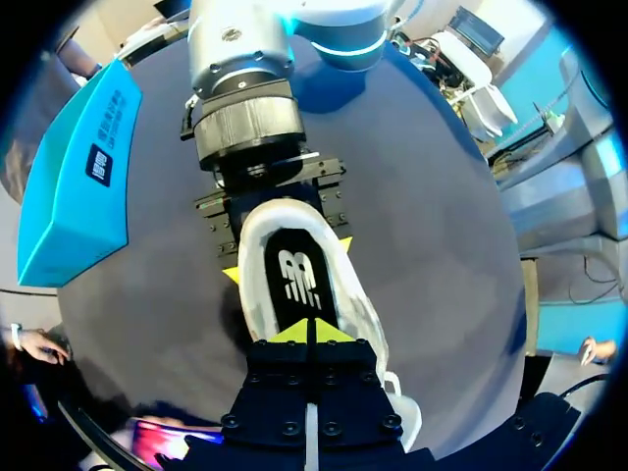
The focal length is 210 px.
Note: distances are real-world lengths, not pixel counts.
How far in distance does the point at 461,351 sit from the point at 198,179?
452mm

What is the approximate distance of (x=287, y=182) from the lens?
0.528 ft

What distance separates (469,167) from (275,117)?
364 millimetres

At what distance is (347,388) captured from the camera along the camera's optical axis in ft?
0.202

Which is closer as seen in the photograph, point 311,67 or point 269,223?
point 269,223

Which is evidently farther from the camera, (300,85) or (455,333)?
(300,85)

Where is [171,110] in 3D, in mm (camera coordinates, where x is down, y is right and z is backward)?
(-232, -253, -252)

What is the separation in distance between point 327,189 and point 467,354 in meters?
0.326

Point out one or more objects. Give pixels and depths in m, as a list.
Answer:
- dark insole (293, 290): 0.187 m

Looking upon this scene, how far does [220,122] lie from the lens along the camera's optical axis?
85 mm

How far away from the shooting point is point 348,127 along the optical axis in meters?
0.266

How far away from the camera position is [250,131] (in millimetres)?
87

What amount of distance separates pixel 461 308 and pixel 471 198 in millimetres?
179

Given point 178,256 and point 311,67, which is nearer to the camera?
point 178,256

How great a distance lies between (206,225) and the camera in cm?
22.5

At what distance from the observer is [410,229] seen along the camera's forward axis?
246mm

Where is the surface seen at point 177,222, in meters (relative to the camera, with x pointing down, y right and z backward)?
(-0.022, -0.171, -0.222)

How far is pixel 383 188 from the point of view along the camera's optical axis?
0.252 meters
